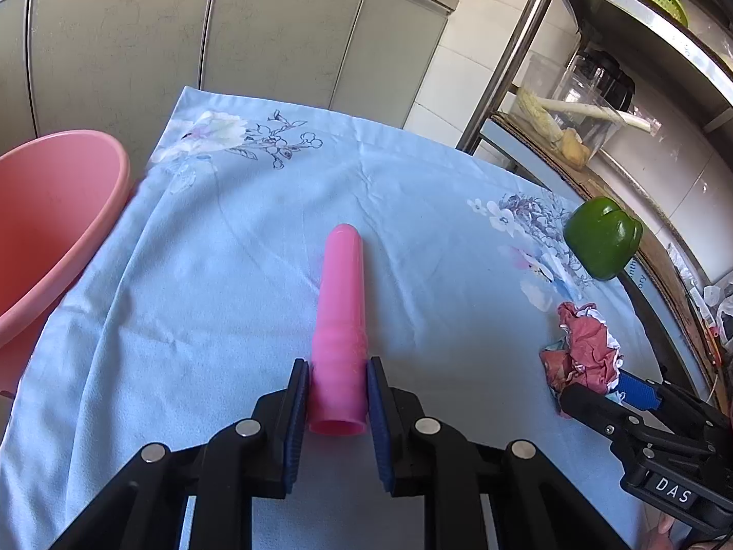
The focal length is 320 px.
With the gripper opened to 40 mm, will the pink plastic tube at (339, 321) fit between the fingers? yes
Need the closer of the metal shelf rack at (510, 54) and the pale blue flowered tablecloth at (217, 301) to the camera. the pale blue flowered tablecloth
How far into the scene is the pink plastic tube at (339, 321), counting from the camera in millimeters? 130 mm
